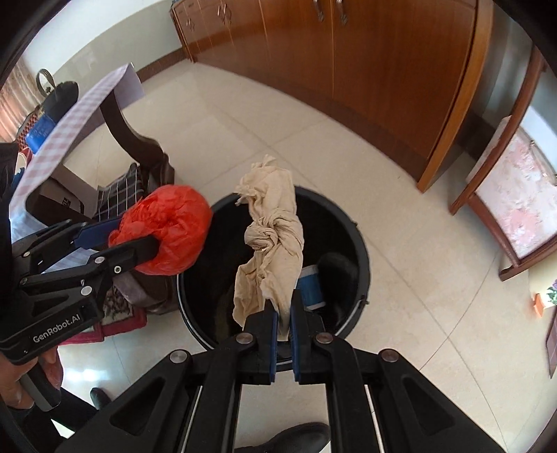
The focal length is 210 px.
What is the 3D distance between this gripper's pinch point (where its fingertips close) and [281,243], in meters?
0.036

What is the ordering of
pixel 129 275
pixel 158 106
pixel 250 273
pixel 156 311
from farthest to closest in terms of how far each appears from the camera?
1. pixel 158 106
2. pixel 156 311
3. pixel 129 275
4. pixel 250 273

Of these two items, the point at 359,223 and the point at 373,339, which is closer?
the point at 373,339

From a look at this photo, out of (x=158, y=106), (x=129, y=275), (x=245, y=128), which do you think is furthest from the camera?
(x=158, y=106)

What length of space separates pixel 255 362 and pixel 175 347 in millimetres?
507

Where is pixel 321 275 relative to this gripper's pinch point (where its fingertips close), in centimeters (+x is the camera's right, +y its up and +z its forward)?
(7.9, -3.3, 28.6)

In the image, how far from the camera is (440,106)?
12.17 inches

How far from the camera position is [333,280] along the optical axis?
1.205ft

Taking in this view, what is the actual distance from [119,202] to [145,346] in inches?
16.78

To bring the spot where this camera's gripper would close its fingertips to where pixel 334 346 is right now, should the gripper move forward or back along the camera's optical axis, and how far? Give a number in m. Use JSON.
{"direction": "back", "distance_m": 0.057}

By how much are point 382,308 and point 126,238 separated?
48.0 cm

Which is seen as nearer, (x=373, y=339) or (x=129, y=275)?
(x=129, y=275)

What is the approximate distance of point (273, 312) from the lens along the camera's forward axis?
102 mm

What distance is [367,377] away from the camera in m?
0.062

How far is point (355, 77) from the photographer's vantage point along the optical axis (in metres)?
0.460

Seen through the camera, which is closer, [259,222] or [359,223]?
[259,222]

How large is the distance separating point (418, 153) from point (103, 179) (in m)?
1.357

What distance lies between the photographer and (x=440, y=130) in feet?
1.168

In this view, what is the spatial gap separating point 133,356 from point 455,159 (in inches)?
48.32

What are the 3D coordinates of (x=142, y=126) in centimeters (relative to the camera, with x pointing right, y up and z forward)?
(-84.4, 69.7, 96.6)

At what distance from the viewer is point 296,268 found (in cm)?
13.0

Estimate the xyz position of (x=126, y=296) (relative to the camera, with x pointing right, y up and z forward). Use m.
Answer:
(-0.303, -0.110, 0.329)

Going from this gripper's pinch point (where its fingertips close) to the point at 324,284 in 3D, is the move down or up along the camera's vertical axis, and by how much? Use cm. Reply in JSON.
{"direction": "down", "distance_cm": 5.0}

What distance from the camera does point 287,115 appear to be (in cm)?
75.0

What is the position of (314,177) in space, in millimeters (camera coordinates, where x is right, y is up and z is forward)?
(97, 184, 598)

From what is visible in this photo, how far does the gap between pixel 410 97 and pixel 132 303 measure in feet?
2.572

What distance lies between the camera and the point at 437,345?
0.362 metres
